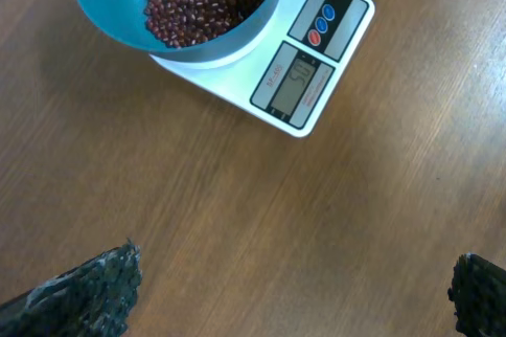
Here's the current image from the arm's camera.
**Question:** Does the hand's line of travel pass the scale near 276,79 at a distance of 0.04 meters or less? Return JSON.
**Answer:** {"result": true}

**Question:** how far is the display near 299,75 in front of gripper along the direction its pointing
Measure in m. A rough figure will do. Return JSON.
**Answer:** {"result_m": 0.24}

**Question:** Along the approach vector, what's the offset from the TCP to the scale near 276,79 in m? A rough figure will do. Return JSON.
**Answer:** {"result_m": 0.24}

